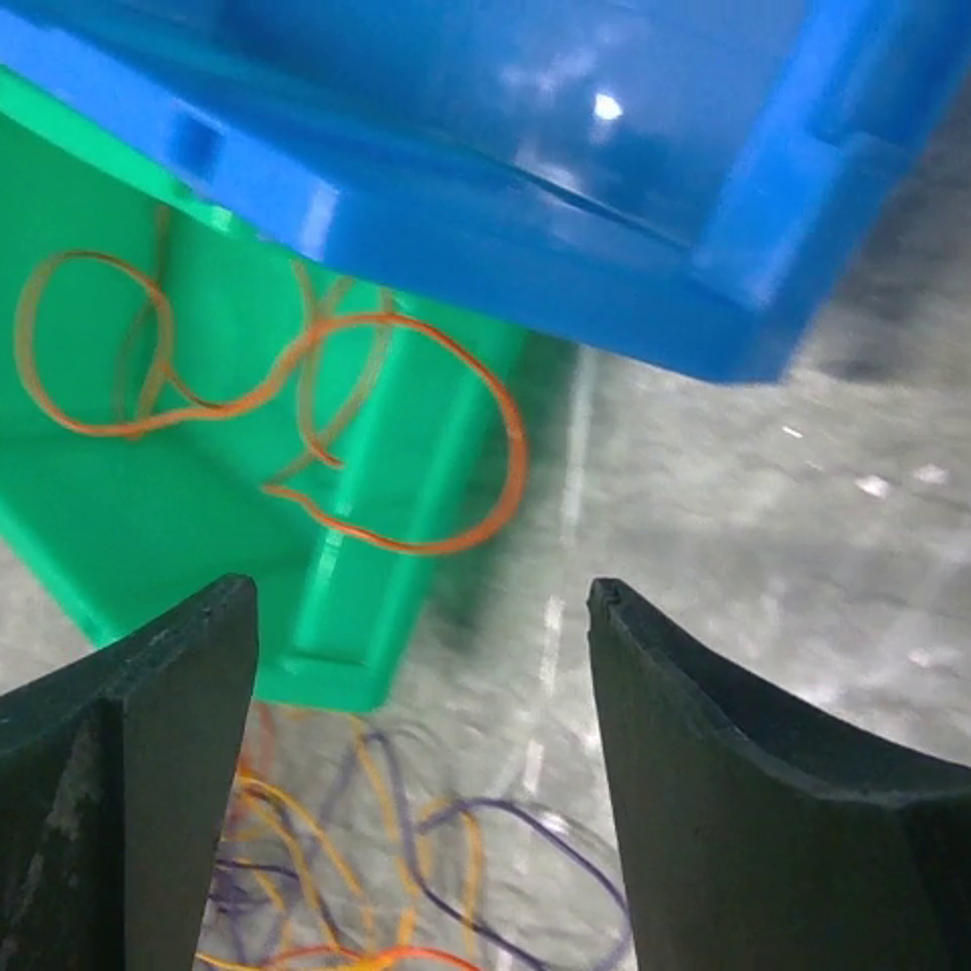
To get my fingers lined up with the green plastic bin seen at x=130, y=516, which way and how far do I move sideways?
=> Left 91 millimetres.
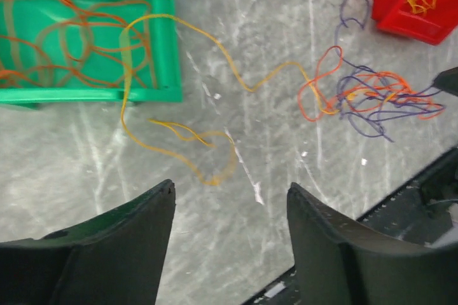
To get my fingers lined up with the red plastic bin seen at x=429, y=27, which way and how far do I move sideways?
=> Right 272 millimetres.
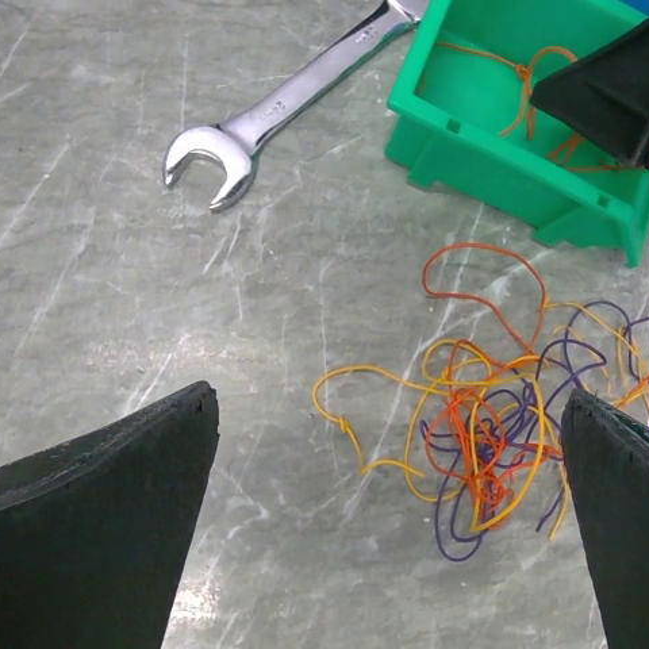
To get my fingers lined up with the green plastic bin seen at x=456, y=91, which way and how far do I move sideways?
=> Right 31 millimetres.
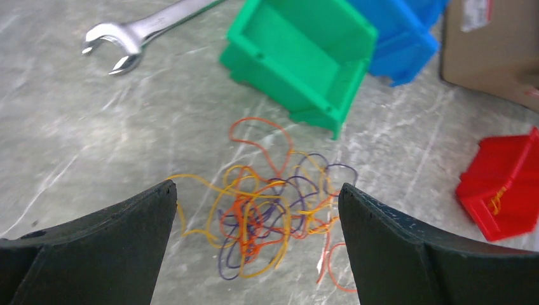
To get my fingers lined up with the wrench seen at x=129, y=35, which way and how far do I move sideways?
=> Left 133 millimetres.
